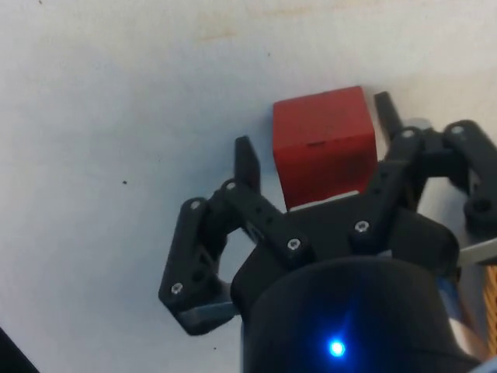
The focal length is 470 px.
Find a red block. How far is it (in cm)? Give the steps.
Pixel: (323, 131)
Edge pixels: (274, 157), (373, 134)
Apparent span = √((373 − 274)² + (157 − 134)²) = 102 px
Real span ≈ 4.8 cm
Depth = focal length × real span ÷ apparent span = 470 × 4.8 ÷ 102 = 22.1 cm
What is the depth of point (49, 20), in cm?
24.4
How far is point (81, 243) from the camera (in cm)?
34.3
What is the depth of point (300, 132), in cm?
23.5
